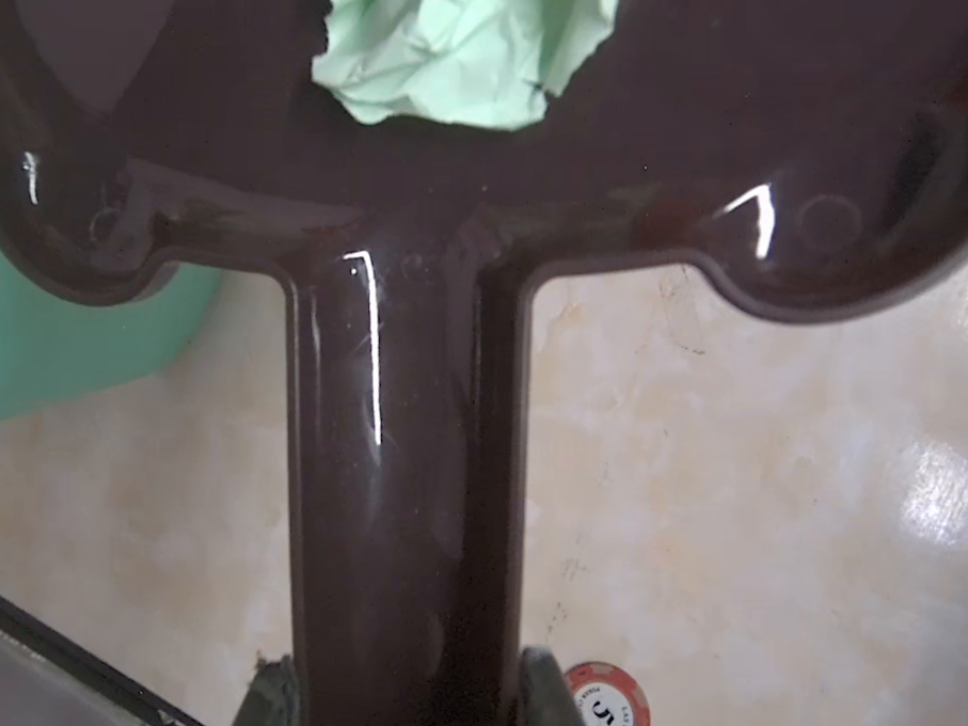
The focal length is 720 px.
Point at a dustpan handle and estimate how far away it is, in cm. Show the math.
Pixel: (408, 325)
Endpoints: (294, 602), (518, 602)
Apparent size = 518 − 294 = 224 px
True size ≈ 2.6 cm
Distance = focal length × true size / apparent size = 720 × 2.6 / 224 = 8.4 cm
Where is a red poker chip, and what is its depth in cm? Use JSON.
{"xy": [607, 694], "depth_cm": 31.4}
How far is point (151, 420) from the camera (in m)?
0.388
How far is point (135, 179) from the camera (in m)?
0.099
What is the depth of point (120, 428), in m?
0.394
